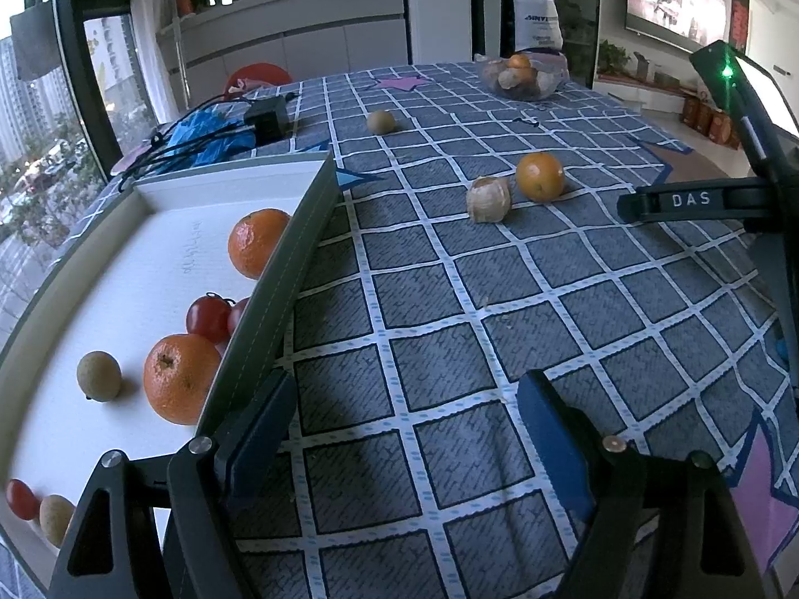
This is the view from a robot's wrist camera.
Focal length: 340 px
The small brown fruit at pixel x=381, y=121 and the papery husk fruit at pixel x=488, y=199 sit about one hundred seventy-two millimetres from each other.
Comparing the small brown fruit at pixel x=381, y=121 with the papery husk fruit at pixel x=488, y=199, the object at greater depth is the small brown fruit.
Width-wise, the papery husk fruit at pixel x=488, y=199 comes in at twenty-seven millimetres.
